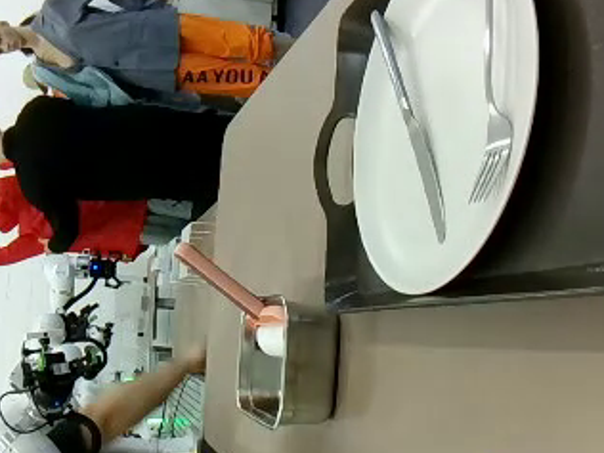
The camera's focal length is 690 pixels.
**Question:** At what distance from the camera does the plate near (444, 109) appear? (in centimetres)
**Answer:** Approx. 47.6cm

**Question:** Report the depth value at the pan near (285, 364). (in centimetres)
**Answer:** Approx. 61.0cm

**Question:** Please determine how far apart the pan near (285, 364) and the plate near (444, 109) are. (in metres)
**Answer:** Approx. 0.269m

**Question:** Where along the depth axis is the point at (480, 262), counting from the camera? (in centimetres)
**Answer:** Approx. 42.8cm

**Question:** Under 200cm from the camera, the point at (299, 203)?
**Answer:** Yep

